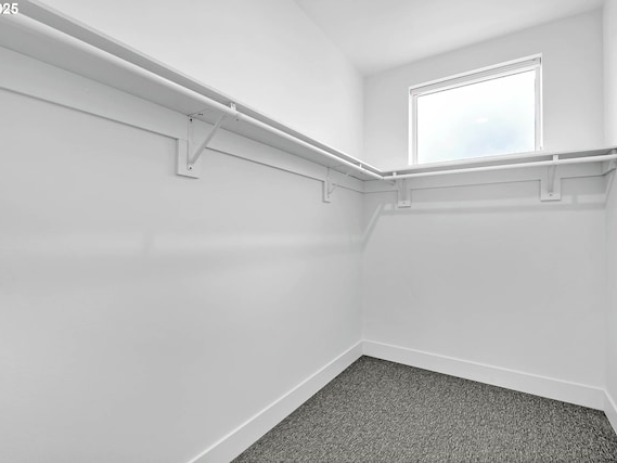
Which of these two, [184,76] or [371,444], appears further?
[371,444]

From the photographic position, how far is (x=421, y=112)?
8.48 ft

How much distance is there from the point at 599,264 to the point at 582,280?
133 mm

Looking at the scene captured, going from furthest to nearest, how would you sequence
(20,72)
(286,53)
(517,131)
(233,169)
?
(517,131)
(286,53)
(233,169)
(20,72)

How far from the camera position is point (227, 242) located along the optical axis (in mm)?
1461

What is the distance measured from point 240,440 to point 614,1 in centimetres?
304

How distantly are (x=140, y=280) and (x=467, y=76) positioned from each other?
258 centimetres

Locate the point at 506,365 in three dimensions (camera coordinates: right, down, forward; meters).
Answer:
(1.39, 0.94, 2.15)

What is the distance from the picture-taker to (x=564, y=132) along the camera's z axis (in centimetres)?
200

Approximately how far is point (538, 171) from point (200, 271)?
219 cm

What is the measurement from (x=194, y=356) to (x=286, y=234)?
0.80 m

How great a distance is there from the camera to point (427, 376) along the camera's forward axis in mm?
2294

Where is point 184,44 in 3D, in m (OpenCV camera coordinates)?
(-0.51, -0.77, 1.29)

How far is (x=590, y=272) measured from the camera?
191cm

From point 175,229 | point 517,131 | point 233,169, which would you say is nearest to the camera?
point 175,229

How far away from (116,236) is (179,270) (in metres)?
0.27

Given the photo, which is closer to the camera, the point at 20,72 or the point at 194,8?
the point at 20,72

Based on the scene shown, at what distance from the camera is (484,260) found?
2237 millimetres

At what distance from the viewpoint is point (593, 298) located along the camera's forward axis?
1904 mm

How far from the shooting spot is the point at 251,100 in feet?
5.25

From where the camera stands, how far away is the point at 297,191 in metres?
1.92

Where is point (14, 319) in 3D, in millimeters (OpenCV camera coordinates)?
(-794, 238, 861)

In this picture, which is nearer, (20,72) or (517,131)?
(20,72)
